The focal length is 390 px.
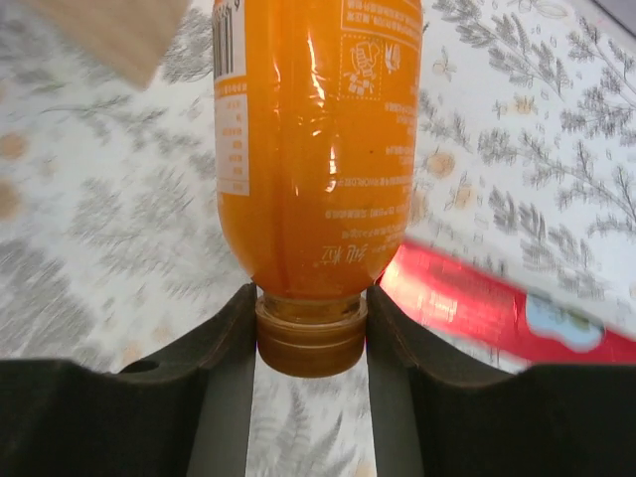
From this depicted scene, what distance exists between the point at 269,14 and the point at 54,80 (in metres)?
0.246

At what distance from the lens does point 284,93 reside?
0.321ft

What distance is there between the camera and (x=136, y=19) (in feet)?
0.809

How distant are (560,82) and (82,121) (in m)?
0.330

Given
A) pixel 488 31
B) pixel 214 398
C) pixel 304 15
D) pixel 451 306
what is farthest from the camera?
pixel 488 31

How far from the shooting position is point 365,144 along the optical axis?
0.104m

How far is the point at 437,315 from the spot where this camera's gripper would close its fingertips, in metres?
0.103

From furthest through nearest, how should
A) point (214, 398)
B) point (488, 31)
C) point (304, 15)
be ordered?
point (488, 31), point (304, 15), point (214, 398)

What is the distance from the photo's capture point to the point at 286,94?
9.8cm

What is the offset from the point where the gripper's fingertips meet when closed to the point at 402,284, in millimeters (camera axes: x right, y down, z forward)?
(49, 5, 73)

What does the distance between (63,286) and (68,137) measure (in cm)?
10.3

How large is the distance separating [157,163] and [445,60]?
210mm

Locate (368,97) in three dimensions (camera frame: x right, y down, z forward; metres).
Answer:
(0.013, -0.038, 0.101)

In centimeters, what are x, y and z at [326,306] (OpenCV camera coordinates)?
(0.3, 2.0, 12.2)

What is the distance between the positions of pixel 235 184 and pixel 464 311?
0.164m

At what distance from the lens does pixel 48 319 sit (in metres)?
0.270

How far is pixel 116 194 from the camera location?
26.8cm

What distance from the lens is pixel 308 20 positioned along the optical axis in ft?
0.308

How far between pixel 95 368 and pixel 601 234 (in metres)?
0.366

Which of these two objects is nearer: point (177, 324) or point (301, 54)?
point (301, 54)

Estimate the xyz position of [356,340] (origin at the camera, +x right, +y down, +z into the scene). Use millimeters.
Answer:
(12, 32, 128)

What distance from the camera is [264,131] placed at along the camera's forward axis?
102mm

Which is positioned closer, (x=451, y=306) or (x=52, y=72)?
(x=451, y=306)

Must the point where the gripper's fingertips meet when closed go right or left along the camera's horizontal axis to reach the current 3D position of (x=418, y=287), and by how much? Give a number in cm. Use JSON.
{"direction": "right", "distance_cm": 5.8}

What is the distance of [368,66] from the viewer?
0.325ft

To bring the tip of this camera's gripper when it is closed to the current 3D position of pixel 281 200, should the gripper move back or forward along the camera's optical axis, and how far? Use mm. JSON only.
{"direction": "back", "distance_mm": 44}

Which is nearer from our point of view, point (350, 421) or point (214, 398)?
point (214, 398)
